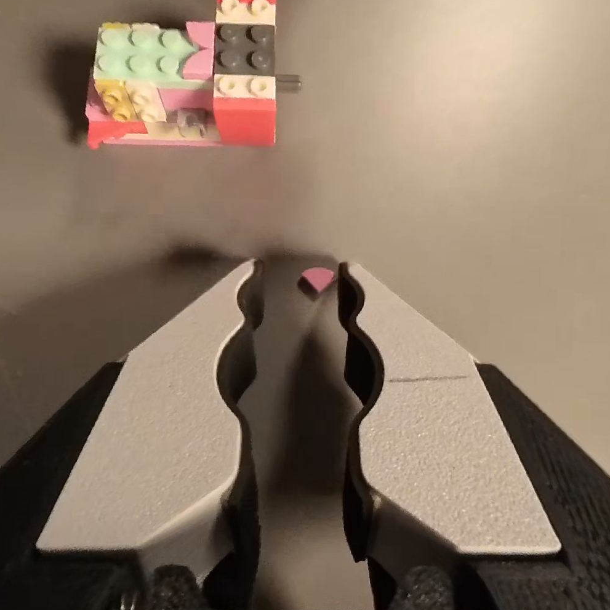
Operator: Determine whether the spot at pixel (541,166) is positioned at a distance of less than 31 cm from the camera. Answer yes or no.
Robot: Yes
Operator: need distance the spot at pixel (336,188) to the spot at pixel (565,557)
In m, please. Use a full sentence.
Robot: Measured in 3D, the distance from the spot at pixel (336,188) to the spot at pixel (565,557) is 0.13 m.
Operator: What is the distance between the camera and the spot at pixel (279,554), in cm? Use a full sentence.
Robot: From where the picture was taken, the spot at pixel (279,554) is about 14 cm away.
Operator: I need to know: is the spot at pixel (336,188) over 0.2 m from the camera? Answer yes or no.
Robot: No
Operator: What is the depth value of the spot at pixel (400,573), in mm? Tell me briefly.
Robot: The depth of the spot at pixel (400,573) is 72 mm.
